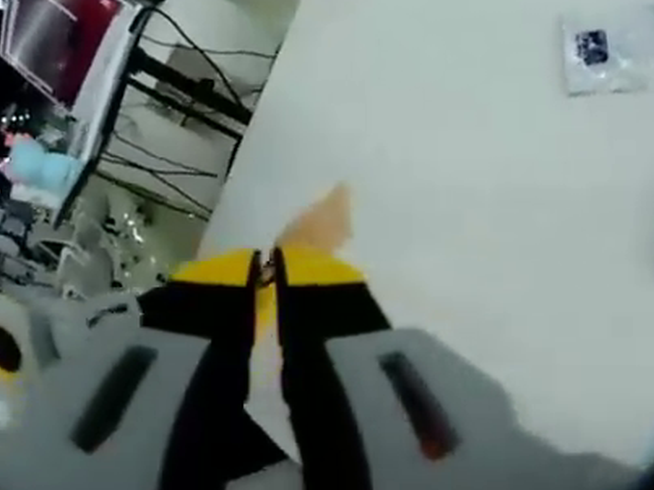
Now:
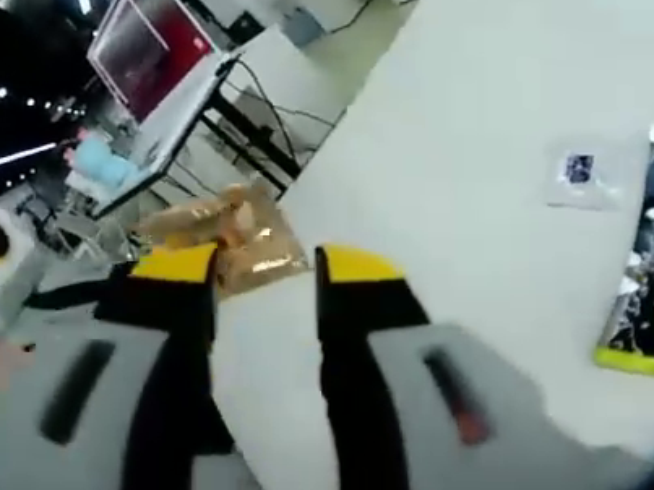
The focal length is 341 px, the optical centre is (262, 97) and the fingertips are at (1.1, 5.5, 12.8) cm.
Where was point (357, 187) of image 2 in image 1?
[321, 119]
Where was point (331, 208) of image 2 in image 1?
[299, 145]
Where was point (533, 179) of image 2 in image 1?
[539, 68]
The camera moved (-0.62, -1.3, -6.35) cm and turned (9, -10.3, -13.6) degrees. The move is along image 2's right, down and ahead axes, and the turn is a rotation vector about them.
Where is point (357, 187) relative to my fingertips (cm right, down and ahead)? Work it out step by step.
Match in image 1: (321, 119)
Lens distortion: too large to triangulate
Depth ~ 36.7 cm
Right of the camera ~ 10.8 cm
Down from the camera ~ 10.3 cm
Offset = (right, down, depth) - fingertips = (10.8, 10.3, 36.7) - (1.1, 5.5, 12.8) = (9.7, 4.8, 23.9) cm
Would closing now pinch that exact spot? no
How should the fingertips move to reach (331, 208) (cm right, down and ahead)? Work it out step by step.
Match in image 1: (299, 145)
Lens distortion: too large to triangulate
Depth ~ 37.2 cm
Right of the camera ~ 8.0 cm
Down from the camera ~ 12.8 cm
Offset = (right, down, depth) - fingertips = (8.0, 12.8, 37.2) - (1.1, 5.5, 12.8) = (6.9, 7.3, 24.4) cm
Would closing now pinch that exact spot? no
